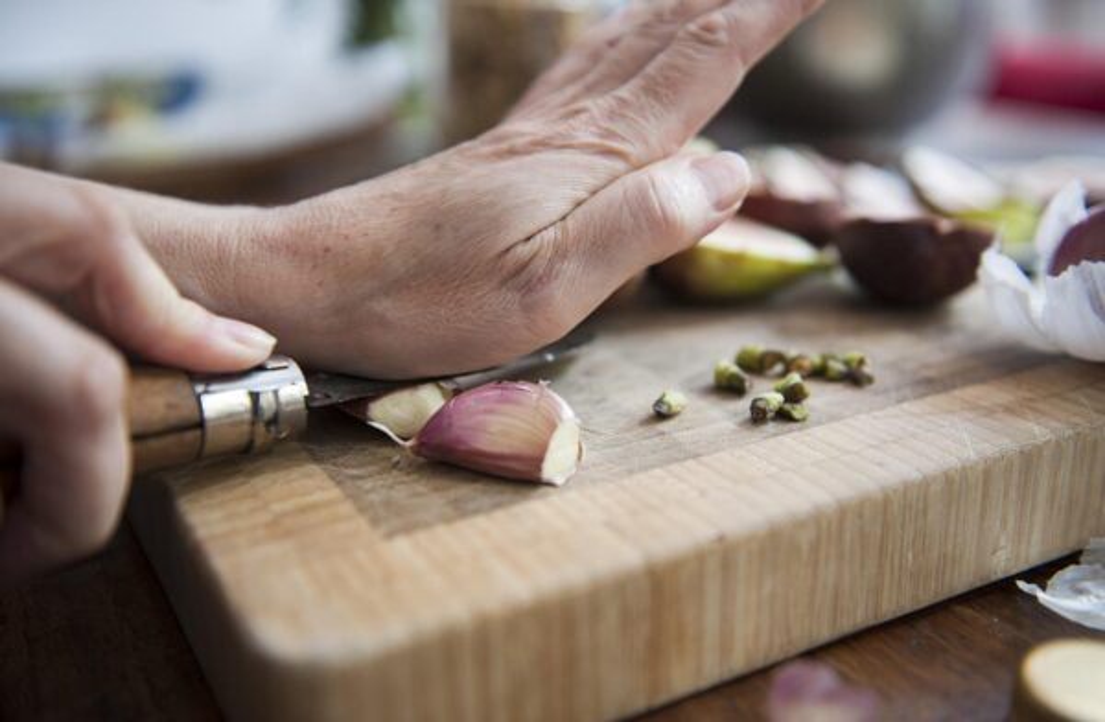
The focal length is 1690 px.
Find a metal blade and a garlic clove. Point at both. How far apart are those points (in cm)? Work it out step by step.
Metal blade: at (374, 387), depth ≈ 40.9 cm
Garlic clove: at (505, 433), depth ≈ 38.0 cm
Offset in the image plane ≈ 3.4 cm
Depth offset = 40.9 − 38.0 = 2.9 cm
Distance = √(offset in the image plane² + depth offset²) = √(3.4² + 2.9²) = 4.5 cm
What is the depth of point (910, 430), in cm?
39.7
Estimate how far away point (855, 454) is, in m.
0.39
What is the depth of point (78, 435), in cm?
32.7
